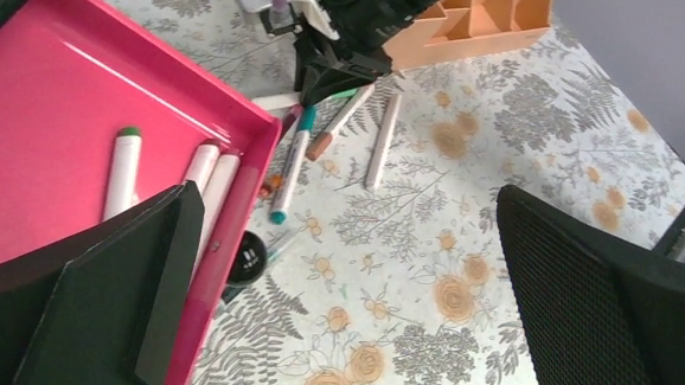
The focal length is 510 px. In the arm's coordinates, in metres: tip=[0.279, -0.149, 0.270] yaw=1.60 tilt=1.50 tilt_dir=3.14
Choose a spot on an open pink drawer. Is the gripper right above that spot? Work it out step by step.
Open pink drawer: pixel (2, 133)
Where the gripper would land: (193, 357)
Error right in the image ≈ -0.124 m
Error up in the image ≈ 0.066 m
Image right, in the arm's axes = (cos(yaw), sin(yaw)) = (cos(1.60), sin(1.60)) = (-0.029, 1.000)
Image up, in the arm's axes = (-sin(yaw), cos(yaw)) = (-1.000, -0.029)
Move = error right × image right + error up × image up = -0.124 × (-0.029, 1.000) + 0.066 × (-1.000, -0.029) = (-0.062, -0.126) m
Goal = tip + move = (0.279, -0.149) + (-0.062, -0.126) = (0.217, -0.275) m
Distance to move = √((-0.062)² + (-0.126)²) = 0.140 m
Lined up (within 0.02 m)? 0.140 ≥ 0.02, so no
